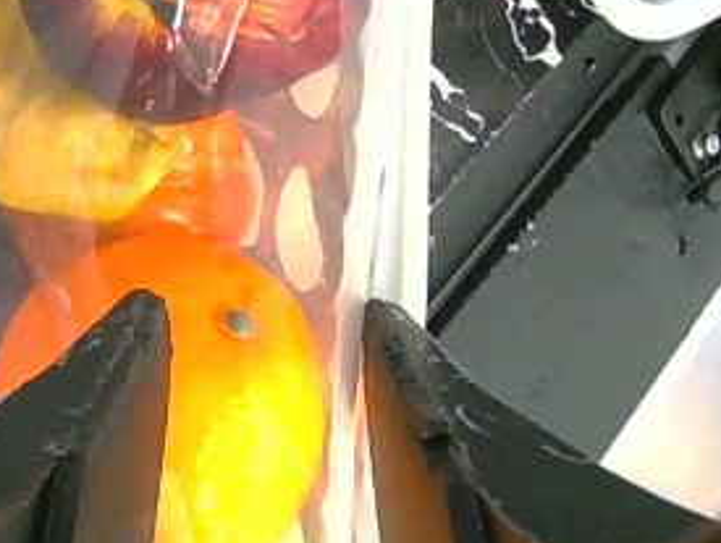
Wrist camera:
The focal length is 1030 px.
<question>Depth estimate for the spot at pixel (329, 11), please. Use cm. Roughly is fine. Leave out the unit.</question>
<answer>16</answer>
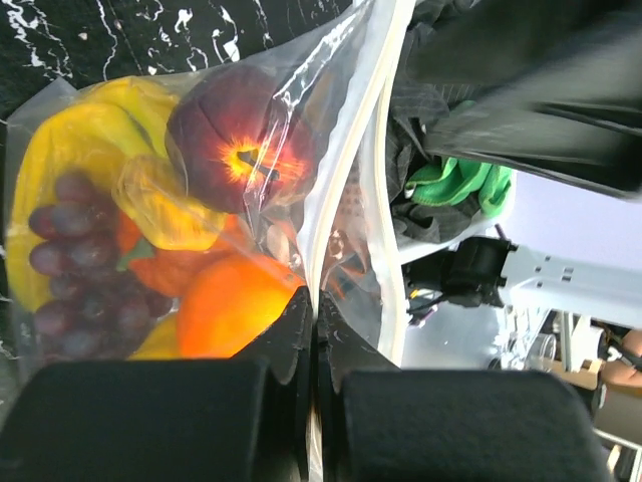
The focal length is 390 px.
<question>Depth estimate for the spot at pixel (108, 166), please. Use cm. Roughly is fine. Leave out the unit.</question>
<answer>20</answer>
